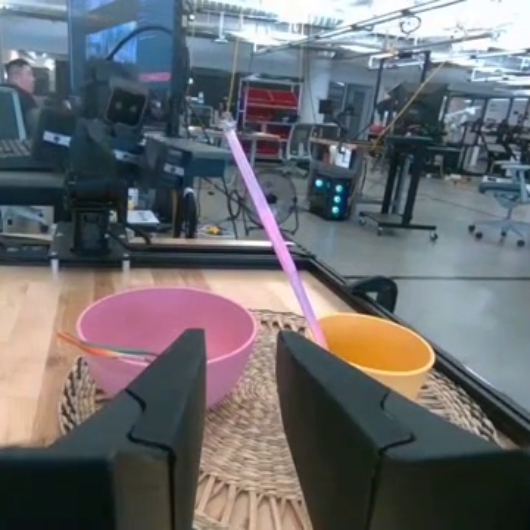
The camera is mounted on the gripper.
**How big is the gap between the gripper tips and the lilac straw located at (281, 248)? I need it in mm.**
186 mm away.

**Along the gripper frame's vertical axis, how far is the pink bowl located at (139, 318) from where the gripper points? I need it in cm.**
The gripper's vertical error to the pink bowl located at (139, 318), expressed in its own frame, is 15.5 cm down.

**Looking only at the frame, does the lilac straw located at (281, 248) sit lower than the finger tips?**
No.

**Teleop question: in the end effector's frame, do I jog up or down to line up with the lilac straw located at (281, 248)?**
Move down.

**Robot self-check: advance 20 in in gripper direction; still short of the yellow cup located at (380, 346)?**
No

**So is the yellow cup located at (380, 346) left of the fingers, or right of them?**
Going by the photo, right.

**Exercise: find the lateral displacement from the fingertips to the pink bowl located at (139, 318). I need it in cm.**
Close to 6.8 cm to the left.

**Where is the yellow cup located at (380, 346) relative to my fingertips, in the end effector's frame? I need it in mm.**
Go 121 mm to the right, 121 mm down and 207 mm forward.

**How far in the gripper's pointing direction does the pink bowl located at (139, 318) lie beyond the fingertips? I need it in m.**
I'd say 0.318 m.

